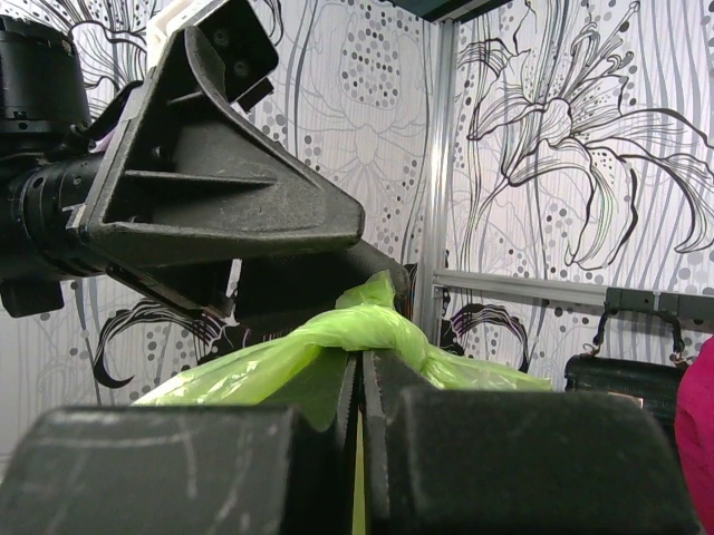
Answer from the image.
depth of the surface at (489, 271) - 845 millimeters
depth of the trash bag @ (335, 334) - 117 millimeters
depth of the surface at (559, 122) - 726 millimeters
